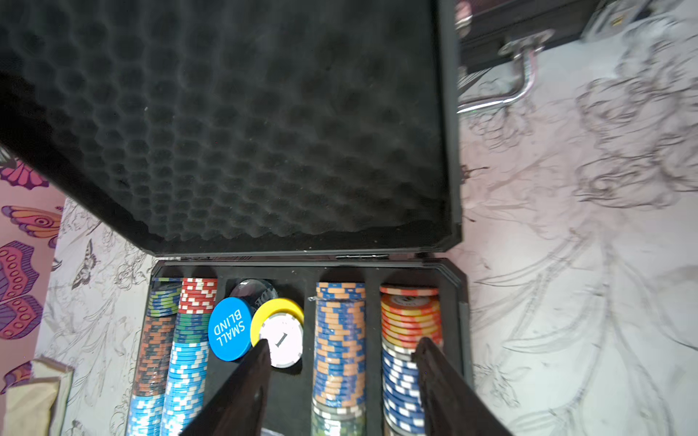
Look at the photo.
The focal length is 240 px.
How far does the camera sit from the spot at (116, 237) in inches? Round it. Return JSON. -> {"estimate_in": 17}
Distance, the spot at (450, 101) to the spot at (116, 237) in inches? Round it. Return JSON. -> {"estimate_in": 22}
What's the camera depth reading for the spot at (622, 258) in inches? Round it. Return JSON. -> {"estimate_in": 7}
